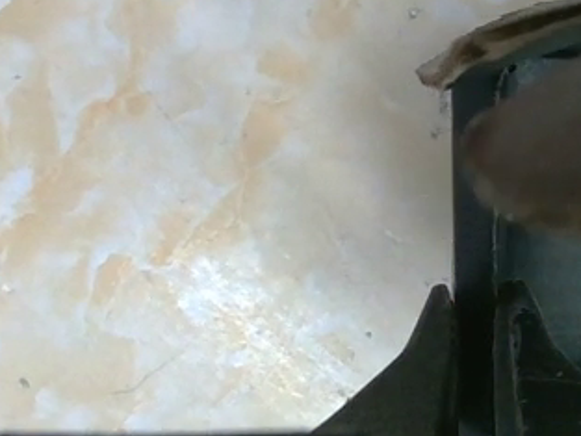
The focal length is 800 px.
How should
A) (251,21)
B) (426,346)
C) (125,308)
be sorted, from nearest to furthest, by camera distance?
(426,346)
(251,21)
(125,308)

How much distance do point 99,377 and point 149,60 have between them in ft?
0.256

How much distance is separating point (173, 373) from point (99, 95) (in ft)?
0.222

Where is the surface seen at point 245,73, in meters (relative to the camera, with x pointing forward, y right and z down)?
(0.181, -0.009, -0.032)

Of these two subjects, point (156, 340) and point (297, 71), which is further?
point (156, 340)

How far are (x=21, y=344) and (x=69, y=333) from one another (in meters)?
0.012

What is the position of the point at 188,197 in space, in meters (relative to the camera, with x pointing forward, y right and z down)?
(0.192, -0.022, -0.005)

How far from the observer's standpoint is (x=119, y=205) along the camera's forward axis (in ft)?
0.643

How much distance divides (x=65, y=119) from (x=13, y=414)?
2.98 inches

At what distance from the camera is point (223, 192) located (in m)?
0.190

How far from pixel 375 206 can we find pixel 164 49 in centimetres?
5.7

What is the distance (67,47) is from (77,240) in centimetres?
4.4

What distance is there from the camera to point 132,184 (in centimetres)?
19.4

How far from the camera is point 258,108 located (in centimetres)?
18.3

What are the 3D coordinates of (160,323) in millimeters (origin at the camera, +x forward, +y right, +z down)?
(203, -29, 25)

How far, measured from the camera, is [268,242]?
0.191 m

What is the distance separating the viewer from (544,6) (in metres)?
0.153

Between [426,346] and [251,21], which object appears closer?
[426,346]

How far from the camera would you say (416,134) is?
17.7cm

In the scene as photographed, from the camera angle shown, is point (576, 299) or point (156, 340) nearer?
point (576, 299)

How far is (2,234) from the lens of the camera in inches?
8.02

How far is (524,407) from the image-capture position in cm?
8.7

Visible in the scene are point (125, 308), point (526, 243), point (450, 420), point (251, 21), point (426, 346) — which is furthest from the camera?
point (125, 308)
